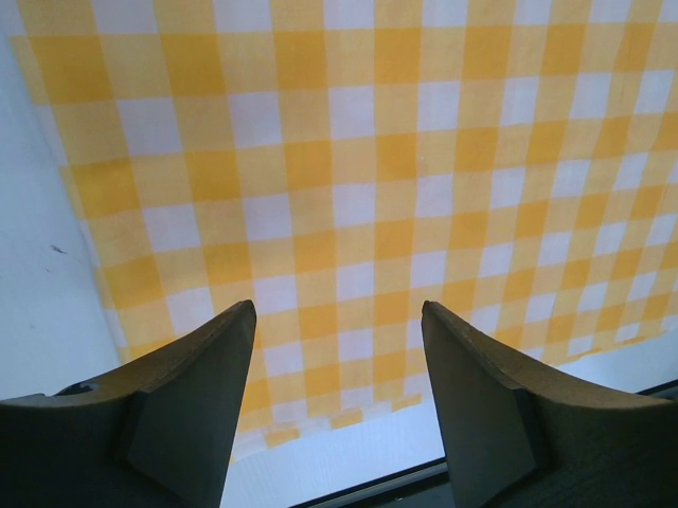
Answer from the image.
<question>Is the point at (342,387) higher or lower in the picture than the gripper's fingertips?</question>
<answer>Lower.</answer>
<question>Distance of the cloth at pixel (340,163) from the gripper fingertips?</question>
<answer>105 mm.</answer>
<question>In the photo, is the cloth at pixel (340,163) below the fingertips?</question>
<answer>No.</answer>
